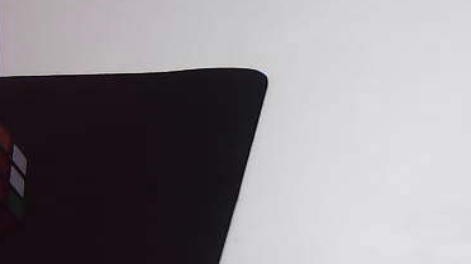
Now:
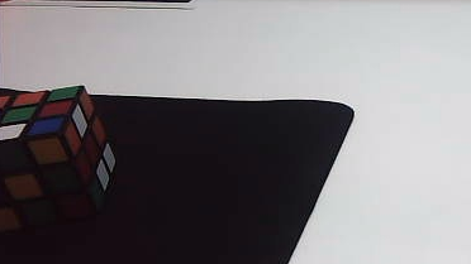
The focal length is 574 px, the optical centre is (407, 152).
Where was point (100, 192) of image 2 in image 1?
[18, 201]
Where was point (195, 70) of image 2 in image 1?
[91, 35]
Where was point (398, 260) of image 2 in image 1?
[325, 243]
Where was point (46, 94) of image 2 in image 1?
out of view
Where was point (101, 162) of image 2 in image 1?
[13, 168]
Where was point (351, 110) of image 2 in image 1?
[263, 76]
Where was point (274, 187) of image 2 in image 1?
[196, 175]
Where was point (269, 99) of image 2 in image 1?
[177, 67]
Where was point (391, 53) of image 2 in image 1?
[300, 0]
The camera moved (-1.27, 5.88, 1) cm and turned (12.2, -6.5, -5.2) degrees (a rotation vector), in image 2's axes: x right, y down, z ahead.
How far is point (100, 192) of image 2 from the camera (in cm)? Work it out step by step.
Match in image 1: (18, 201)
Lens distortion: small
Corrected for the turn = (18, 201) rotated by (-12.2, 6.5, 5.2) degrees = (88, 288)
Disparity in y = 288 - 192 = 96 px
Pixels from centre = 288 - 152 = 136 px
Depth = (focal length * move down - pixels from centre * move ahead) / disparity = (574 * 5.88 - 136 * 1) / 96 = (3375.12 - 136) / 96 = 3239.12 / 96 = 33.7 cm
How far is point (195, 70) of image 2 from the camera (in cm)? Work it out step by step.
Match in image 1: (91, 35)
Lens distortion: small
Corrected for the turn = (91, 35) rotated by (-12.2, 6.5, 5.2) degrees = (183, 138)
Disparity in y = 138 - 70 = 68 px
Pixels from centre = 138 - 152 = -14 px
Depth = (focal length * move down - pixels from centre * move ahead) / disparity = (574 * 5.88 - (-14) * 1) / 68 = (3375.12 - (-14)) / 68 = 3389.12 / 68 = 49.8 cm
